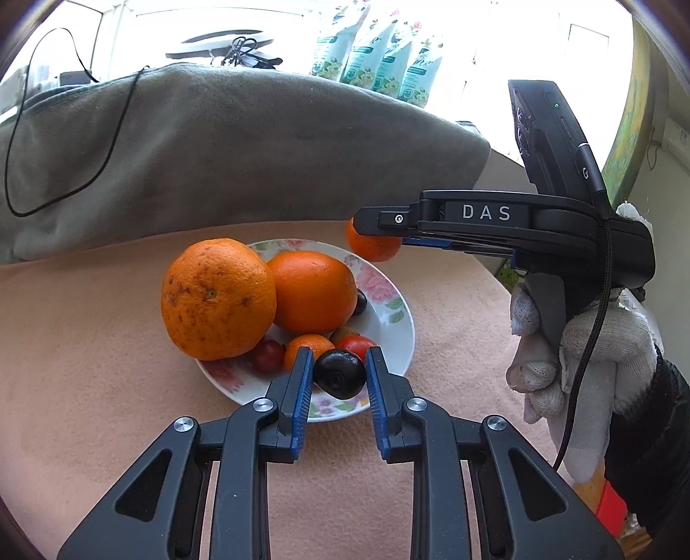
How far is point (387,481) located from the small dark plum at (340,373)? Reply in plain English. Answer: About 0.098 m apart.
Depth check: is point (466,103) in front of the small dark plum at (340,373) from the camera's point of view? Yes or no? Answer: no
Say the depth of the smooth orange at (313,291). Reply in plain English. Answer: About 0.176 m.
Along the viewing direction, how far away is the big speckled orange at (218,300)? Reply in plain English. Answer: The depth is 0.125 m.
